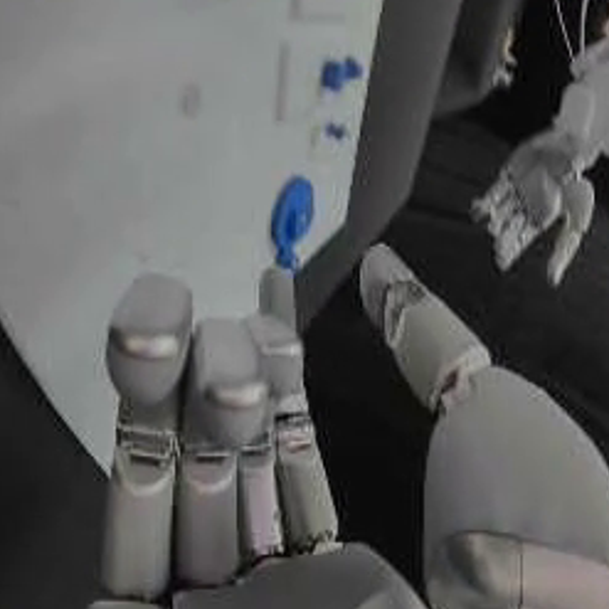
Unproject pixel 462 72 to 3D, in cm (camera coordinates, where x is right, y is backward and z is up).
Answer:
(63.2, -118.3, 80.0)

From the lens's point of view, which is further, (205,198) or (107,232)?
(205,198)

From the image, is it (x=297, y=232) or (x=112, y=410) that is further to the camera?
(x=297, y=232)

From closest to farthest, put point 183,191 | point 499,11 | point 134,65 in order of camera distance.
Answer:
point 134,65 → point 183,191 → point 499,11

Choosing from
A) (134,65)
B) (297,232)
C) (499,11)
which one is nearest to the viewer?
(134,65)

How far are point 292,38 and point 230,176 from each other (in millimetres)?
95

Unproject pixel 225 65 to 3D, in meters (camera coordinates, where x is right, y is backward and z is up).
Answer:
(-0.050, -0.186, 0.118)

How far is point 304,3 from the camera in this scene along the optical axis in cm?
21.3

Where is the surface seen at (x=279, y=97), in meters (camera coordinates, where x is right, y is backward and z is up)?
(-0.021, -0.243, 0.129)

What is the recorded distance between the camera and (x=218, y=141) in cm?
21.0

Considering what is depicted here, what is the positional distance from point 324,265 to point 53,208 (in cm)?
39.8

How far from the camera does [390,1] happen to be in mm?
323

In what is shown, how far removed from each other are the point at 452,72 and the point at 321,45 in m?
1.25

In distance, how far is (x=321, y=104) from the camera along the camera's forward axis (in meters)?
0.30

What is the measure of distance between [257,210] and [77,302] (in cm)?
16.2

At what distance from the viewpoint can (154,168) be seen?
17.4cm

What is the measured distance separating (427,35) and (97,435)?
0.62 m

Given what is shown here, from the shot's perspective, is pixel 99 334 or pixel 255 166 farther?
pixel 255 166

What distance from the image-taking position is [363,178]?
50.2 centimetres

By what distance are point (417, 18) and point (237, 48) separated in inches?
14.52

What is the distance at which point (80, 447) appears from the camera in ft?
0.63

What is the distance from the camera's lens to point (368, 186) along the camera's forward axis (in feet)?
1.75

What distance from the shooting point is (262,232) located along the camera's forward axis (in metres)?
0.30
